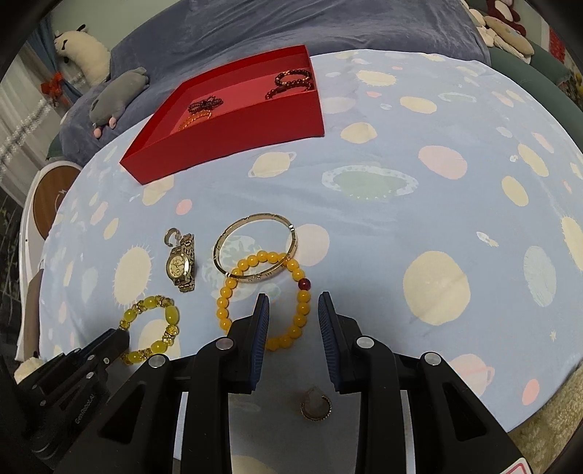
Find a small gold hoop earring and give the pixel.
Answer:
(316, 405)

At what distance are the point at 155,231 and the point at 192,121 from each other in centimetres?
21.0

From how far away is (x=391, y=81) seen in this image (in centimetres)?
23.6

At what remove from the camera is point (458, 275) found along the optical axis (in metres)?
0.114

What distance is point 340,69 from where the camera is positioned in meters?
0.280

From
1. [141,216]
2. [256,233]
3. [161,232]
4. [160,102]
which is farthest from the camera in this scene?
[160,102]

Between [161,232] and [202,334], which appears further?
[161,232]

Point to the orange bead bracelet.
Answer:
[224, 297]

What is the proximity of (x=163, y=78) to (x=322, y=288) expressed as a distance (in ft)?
4.713

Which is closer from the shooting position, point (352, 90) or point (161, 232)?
point (161, 232)

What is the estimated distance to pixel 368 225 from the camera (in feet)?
0.474

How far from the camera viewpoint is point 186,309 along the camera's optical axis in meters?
0.148

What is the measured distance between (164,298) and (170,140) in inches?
6.12

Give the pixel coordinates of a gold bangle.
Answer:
(293, 237)

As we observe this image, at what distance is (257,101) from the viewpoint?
0.271 m

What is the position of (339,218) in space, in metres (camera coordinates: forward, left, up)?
(0.152, -0.032, 0.018)

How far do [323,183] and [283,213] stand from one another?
0.039 meters

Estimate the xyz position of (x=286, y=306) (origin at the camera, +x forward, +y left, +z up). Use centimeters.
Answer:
(13.3, 0.4, -3.7)

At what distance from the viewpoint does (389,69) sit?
10.18 inches

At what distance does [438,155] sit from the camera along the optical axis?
0.158 m
